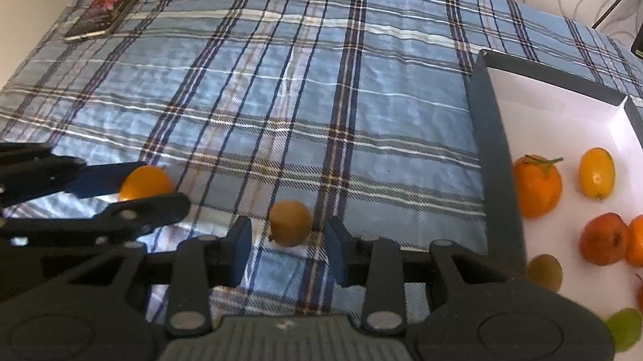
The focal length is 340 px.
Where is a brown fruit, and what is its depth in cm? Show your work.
Pixel: (290, 218)
Opposite edges: (290, 200), (290, 246)
Span in the image = 246 - 200 = 46 px
Real span ~ 2.4 cm
Depth = focal length * real span / span in the image = 340 * 2.4 / 46 = 17.7 cm
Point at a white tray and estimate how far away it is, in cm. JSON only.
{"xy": [546, 120], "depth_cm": 20.8}
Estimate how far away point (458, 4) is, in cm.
31.6
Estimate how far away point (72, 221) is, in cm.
11.7
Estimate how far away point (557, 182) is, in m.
0.145
